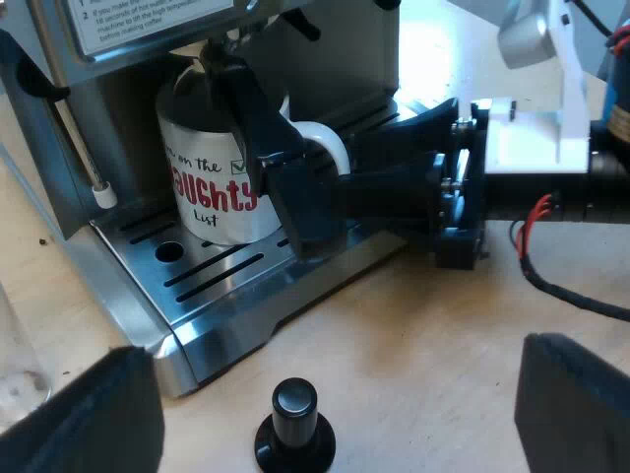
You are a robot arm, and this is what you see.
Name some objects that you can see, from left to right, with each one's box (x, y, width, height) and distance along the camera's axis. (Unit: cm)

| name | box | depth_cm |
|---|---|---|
| clear glass | [0, 284, 51, 149] | 36.4 |
| silver espresso machine | [0, 0, 422, 396] | 23.5 |
| white mug | [157, 71, 193, 174] | 37.5 |
| black coffee tamper | [255, 378, 81, 95] | 33.4 |

